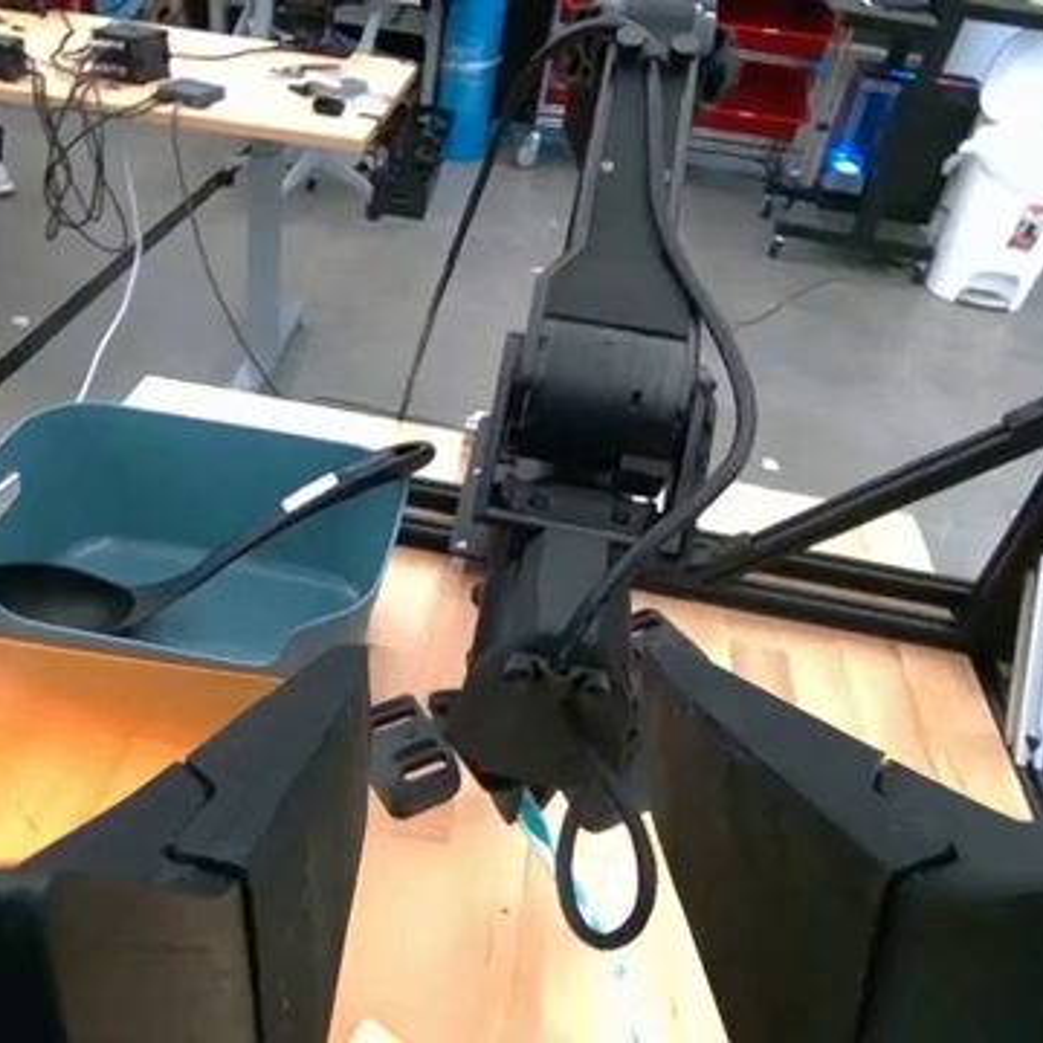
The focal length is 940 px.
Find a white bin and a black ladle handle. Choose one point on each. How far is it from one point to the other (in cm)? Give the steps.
White bin: at (1029, 178), depth ≈ 327.4 cm
Black ladle handle: at (404, 459), depth ≈ 63.6 cm
Offset in the image plane ≈ 246.5 cm
Depth offset = 327.4 − 63.6 = 263.8 cm
Total distance = √(offset in the image plane² + depth offset²) = √(246.5² + 263.8²) = 361.0 cm
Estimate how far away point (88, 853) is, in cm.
6.2
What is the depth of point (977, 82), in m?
3.404
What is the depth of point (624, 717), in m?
0.322
